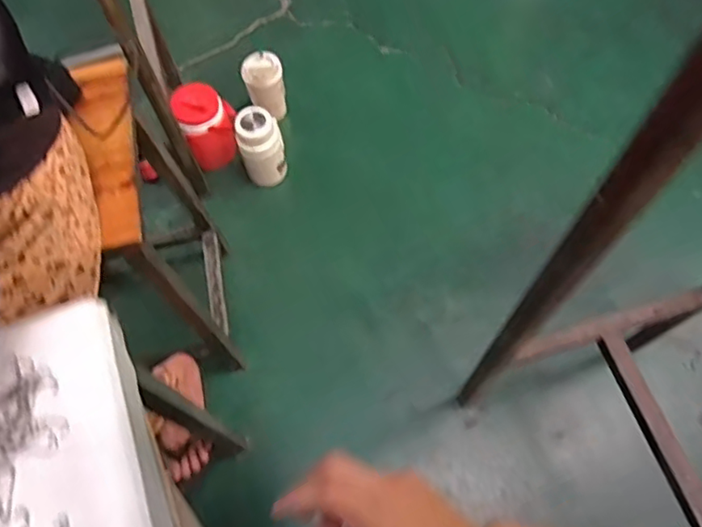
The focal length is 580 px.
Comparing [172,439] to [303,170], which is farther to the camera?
[303,170]

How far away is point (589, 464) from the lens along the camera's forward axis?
3.919ft

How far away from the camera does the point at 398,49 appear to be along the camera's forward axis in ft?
5.126

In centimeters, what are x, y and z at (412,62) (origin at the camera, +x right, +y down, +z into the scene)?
(16.2, -53.1, 153.4)

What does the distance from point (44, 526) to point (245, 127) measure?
96.1cm

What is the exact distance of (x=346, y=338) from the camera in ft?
4.251

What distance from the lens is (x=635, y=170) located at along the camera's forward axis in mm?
406

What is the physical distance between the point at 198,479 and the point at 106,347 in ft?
2.413

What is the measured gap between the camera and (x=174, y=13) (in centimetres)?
172.2

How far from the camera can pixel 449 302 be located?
1.291 meters

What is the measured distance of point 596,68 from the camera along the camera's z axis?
1.501 m

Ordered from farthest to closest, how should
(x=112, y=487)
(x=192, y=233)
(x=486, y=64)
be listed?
(x=486, y=64) > (x=192, y=233) > (x=112, y=487)

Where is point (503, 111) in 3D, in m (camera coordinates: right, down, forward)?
(0.391, -0.389, 1.494)

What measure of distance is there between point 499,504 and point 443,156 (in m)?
0.792

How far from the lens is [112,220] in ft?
2.349

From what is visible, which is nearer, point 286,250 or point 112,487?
point 112,487

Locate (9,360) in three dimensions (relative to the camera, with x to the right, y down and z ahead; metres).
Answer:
(-0.285, 0.081, 0.486)

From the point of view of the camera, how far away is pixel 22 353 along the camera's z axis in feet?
1.589

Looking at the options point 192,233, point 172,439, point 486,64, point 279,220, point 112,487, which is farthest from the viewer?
point 486,64

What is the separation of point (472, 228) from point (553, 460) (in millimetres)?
519

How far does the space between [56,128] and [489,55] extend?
1.229m

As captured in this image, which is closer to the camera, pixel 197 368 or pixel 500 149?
pixel 197 368

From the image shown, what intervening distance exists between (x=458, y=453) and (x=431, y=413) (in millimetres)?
93
